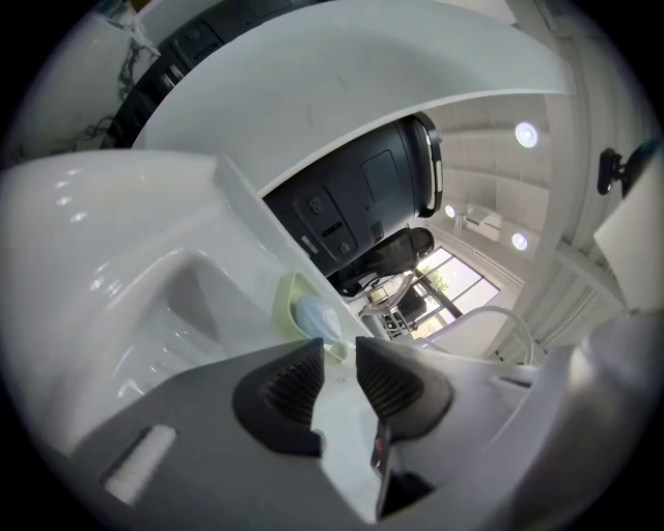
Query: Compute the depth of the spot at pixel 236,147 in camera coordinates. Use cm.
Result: Roughly 14.4 cm.
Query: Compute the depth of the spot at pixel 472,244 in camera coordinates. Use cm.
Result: Roughly 448.9 cm.
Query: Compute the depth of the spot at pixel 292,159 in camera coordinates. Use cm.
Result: Roughly 17.0 cm.
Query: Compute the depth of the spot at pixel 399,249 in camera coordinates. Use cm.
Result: Roughly 108.3 cm.
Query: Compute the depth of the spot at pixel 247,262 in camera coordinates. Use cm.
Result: Roughly 14.3 cm.
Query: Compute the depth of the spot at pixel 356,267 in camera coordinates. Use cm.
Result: Roughly 119.2 cm.
